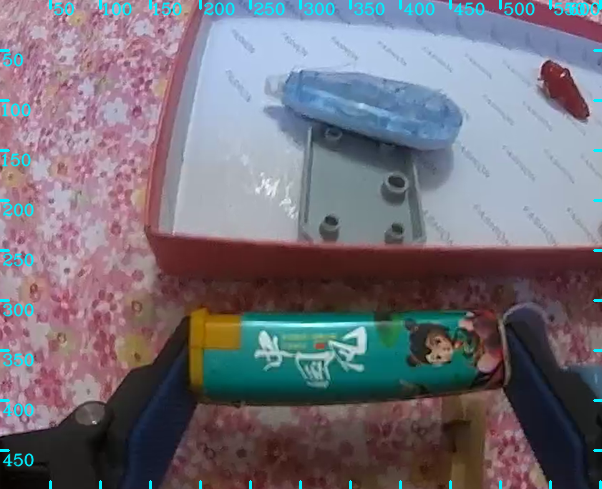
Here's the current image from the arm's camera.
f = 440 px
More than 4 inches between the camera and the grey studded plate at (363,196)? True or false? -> True.
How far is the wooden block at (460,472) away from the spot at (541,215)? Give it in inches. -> 4.8 inches.
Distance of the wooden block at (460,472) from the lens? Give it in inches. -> 4.6 inches.
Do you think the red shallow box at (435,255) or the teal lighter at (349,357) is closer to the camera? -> The teal lighter.
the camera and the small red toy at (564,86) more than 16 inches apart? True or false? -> False.
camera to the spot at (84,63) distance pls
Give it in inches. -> 7.7 inches.
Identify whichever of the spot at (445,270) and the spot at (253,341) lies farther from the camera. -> The spot at (445,270).
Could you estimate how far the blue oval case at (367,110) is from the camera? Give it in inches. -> 6.7 inches.
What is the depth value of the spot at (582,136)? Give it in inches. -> 8.2 inches.
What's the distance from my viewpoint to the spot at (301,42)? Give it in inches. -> 8.4 inches.
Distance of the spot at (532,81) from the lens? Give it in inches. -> 8.8 inches.
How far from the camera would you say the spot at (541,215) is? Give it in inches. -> 7.0 inches.
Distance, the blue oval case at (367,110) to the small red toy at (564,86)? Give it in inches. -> 5.3 inches.
